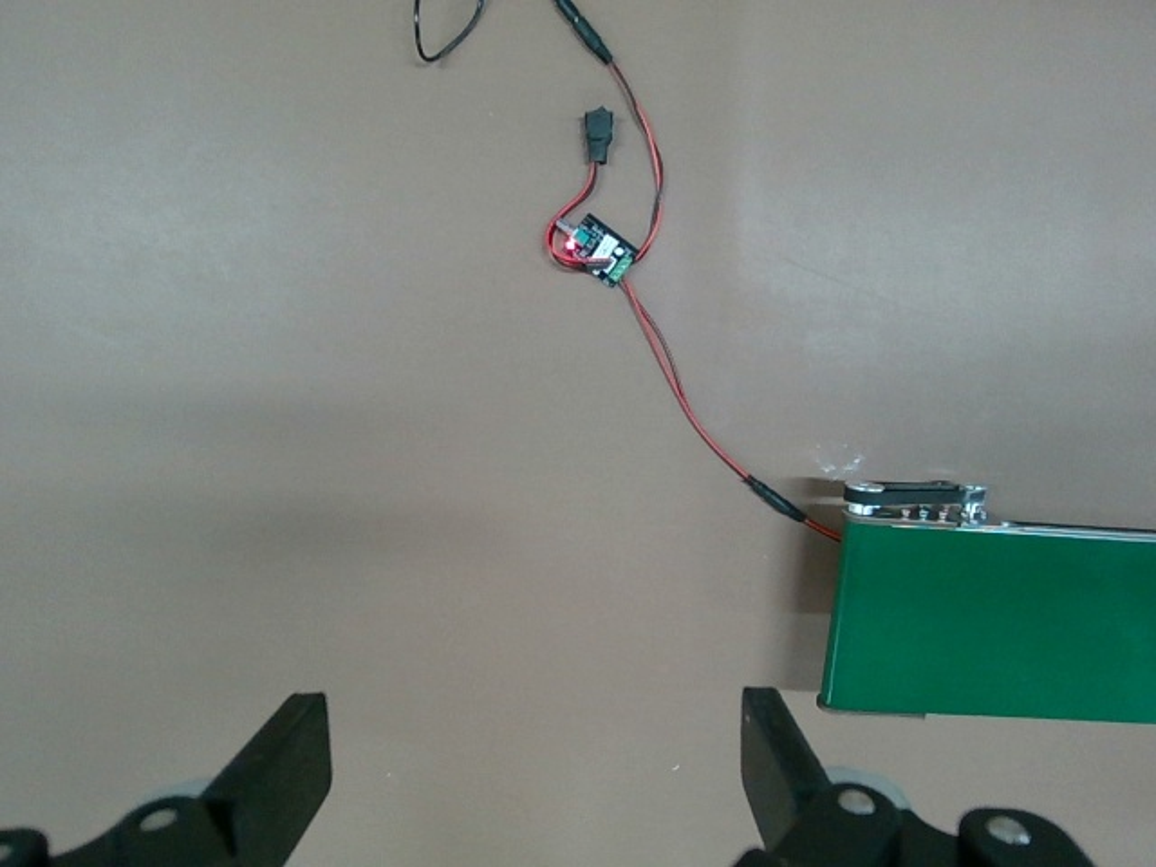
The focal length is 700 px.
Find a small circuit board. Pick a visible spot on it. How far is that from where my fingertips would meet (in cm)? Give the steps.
Where the fingertips would meet: pixel (539, 706), depth ≈ 16.4 cm
Small circuit board: pixel (596, 242), depth ≈ 53.4 cm
Ahead = object depth - fingertip depth = 53.4 - 16.4 = 37.0 cm
Right of the fingertips ≈ 2.0 cm
Down from the fingertips ≈ -21.4 cm
Straight-line distance = √(ahead² + right² + down²) = √(37.0² + 2.0² + (-21.4)²) = 42.8 cm
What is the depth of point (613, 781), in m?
0.621
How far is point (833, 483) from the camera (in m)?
0.580
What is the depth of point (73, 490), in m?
0.564
